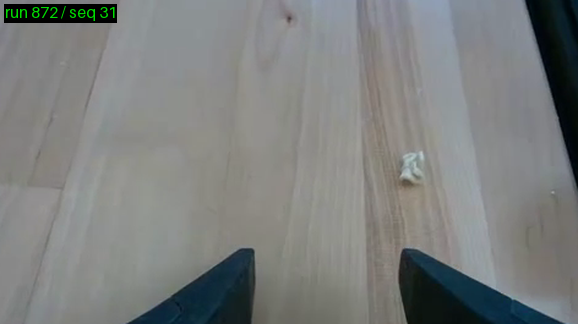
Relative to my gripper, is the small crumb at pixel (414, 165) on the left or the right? Right.
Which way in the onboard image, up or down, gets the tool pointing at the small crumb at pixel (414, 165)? Up.
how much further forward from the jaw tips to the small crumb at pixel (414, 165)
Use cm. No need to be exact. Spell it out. Five centimetres.
